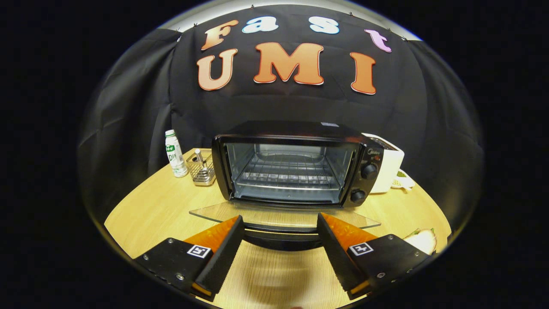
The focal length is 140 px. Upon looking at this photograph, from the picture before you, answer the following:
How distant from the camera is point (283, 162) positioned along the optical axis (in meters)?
0.439

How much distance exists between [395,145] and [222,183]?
0.922 metres

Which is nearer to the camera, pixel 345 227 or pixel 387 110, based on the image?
pixel 345 227

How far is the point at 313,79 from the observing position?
558 mm

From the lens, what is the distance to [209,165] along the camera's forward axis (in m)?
0.436

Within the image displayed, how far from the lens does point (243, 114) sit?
0.695 m

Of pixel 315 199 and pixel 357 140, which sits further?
pixel 315 199

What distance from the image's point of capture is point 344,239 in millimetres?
83

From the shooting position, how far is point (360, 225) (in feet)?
0.799

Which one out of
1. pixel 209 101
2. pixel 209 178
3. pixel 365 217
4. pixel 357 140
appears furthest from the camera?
pixel 209 101

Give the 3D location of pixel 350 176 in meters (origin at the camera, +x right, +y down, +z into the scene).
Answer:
(0.137, 0.036, 0.244)

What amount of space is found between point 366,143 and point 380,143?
22.3 centimetres

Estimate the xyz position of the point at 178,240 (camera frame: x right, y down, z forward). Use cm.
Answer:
(-7.4, 6.8, 6.5)

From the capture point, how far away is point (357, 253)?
0.184 ft

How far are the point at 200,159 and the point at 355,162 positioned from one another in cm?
36.2

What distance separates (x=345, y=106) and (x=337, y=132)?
46.0 cm

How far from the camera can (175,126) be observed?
764mm
